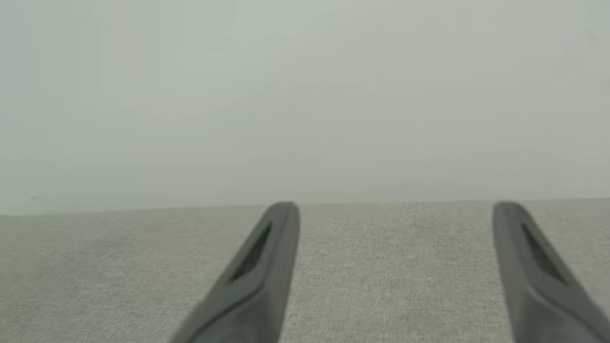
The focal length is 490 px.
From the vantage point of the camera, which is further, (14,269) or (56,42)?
(56,42)

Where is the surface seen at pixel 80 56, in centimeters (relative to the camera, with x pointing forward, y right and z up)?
(78.2, -32.5, 16.9)

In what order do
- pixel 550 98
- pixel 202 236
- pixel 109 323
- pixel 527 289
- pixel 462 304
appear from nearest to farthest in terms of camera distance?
pixel 527 289 → pixel 462 304 → pixel 109 323 → pixel 202 236 → pixel 550 98

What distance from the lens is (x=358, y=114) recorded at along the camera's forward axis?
679mm

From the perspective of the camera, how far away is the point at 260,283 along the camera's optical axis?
88mm

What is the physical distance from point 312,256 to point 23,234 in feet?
1.188

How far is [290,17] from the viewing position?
0.656 m

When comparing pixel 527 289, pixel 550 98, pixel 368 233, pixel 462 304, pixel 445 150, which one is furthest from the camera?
pixel 445 150

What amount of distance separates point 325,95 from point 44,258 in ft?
1.242

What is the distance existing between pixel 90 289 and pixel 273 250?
38.2 cm

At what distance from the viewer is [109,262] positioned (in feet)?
1.540

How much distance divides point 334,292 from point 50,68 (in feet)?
2.135

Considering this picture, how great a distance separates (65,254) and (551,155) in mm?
579

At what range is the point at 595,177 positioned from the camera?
1.990 feet

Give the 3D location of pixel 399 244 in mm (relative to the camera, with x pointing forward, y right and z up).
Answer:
(408, 80, -62)

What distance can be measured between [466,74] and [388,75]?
0.102 m

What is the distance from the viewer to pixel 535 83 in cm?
58.6

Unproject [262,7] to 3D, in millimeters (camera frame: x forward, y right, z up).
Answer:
(663, -53, 215)

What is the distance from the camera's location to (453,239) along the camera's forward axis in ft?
1.317

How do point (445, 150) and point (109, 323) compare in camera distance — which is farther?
point (445, 150)

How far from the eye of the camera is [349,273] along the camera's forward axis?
1.234ft

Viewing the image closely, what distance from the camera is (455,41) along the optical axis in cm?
59.9

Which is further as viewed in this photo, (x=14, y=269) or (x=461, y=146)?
(x=461, y=146)
